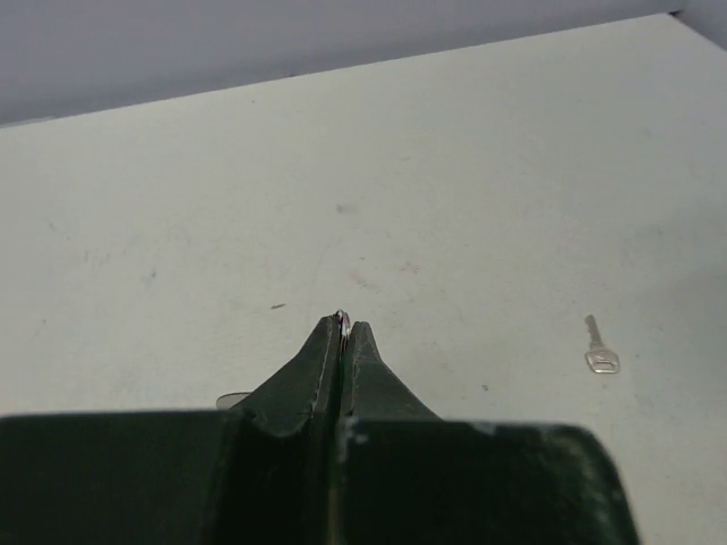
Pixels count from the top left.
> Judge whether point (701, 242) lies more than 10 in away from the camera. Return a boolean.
true
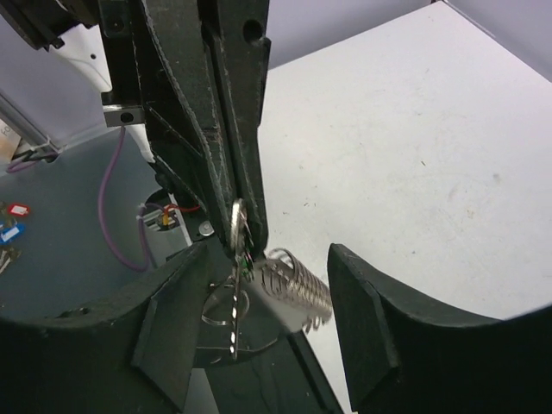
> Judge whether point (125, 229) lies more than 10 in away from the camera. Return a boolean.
true
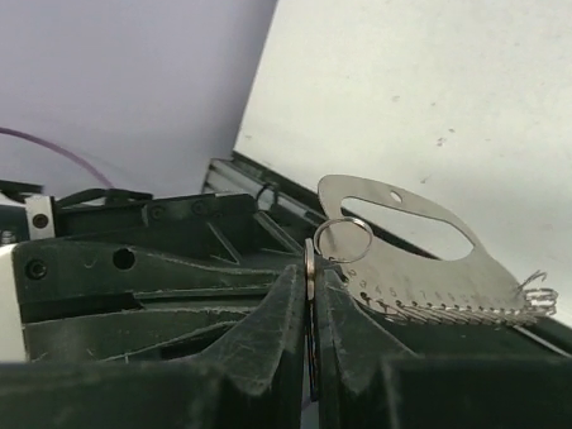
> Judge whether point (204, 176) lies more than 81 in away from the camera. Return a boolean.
false
